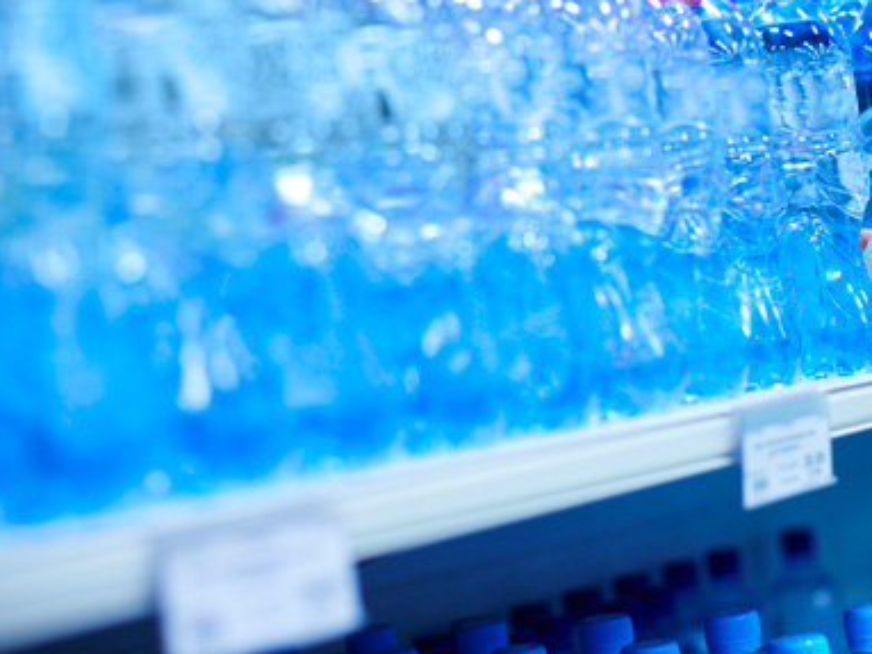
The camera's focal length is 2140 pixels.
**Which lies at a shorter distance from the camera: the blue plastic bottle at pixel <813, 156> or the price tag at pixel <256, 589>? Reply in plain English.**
The closer one is the price tag.

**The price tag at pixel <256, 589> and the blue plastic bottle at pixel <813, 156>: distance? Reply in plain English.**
41.0 centimeters or so.

